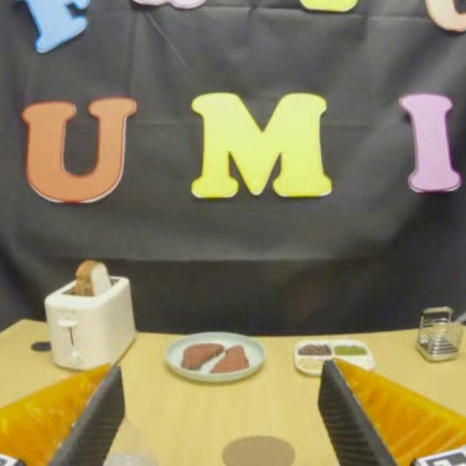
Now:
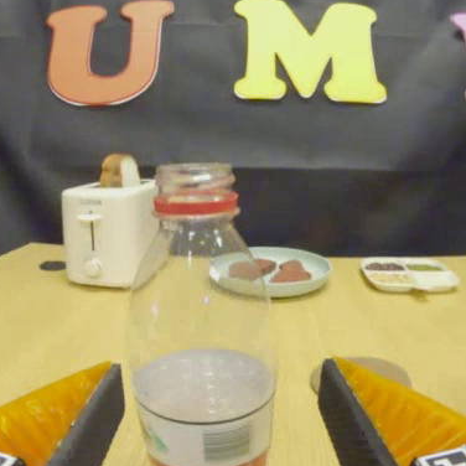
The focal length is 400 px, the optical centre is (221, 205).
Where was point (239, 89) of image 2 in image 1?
[196, 189]
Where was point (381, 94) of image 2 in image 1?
[326, 187]
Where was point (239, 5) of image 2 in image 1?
[196, 102]
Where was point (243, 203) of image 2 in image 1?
[199, 291]
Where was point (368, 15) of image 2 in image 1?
[318, 105]
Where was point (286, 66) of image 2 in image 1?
[239, 164]
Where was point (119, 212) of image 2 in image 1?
[91, 318]
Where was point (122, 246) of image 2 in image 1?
[95, 342]
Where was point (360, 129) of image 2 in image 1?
[306, 221]
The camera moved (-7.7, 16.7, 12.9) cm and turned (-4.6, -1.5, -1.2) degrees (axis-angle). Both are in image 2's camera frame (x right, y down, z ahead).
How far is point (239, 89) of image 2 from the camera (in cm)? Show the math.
In image 1: (196, 189)
Lens distortion: too large to triangulate
Depth ≈ 86.9 cm
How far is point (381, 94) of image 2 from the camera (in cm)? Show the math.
In image 1: (326, 187)
Lens distortion: too large to triangulate
Depth ≈ 83.8 cm
